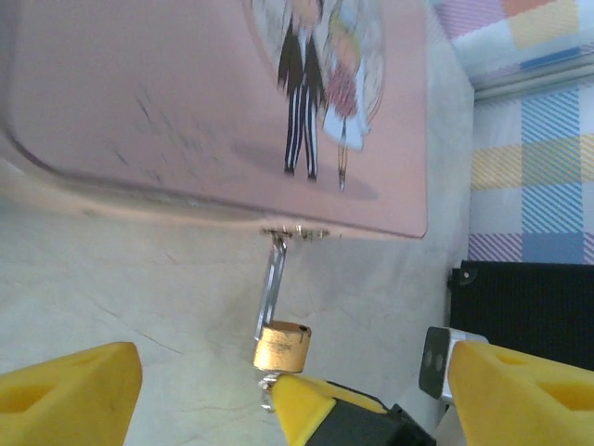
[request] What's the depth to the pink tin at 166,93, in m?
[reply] Close to 0.104 m.
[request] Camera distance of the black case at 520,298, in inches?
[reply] Close to 18.6 in.
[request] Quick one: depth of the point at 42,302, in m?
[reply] 0.151 m from the camera.
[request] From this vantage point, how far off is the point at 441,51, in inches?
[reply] Looks like 22.4 in.
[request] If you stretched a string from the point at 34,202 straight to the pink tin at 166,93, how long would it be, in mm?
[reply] approx 89 mm
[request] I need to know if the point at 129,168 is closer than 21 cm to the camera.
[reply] Yep.
